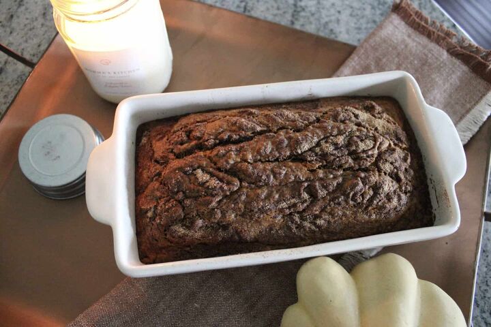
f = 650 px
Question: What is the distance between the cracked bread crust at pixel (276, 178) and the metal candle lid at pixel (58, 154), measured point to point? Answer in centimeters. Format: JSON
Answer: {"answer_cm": 20.1}

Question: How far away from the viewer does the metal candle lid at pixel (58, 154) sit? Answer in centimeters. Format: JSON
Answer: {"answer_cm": 56.5}

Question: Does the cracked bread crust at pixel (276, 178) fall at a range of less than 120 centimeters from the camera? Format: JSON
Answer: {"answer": true}

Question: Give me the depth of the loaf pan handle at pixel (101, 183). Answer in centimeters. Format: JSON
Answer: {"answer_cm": 50.0}

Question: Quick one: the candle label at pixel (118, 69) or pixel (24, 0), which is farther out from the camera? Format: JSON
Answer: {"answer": "pixel (24, 0)"}

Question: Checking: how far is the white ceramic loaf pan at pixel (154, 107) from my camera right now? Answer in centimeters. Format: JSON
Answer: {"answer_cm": 53.0}

